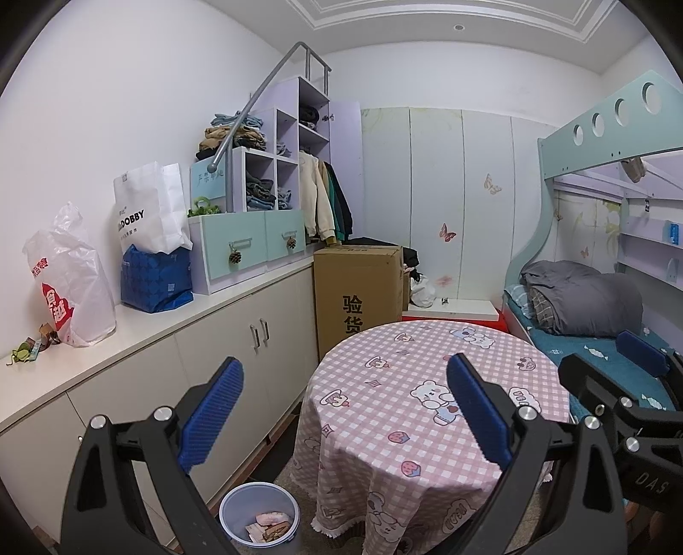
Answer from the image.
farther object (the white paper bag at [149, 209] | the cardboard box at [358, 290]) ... the cardboard box
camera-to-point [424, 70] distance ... 59 inches
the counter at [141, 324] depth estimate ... 24 inches
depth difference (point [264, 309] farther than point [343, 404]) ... 24 inches
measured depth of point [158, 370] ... 22 inches
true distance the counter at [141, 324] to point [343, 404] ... 25 inches
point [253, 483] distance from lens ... 25 inches
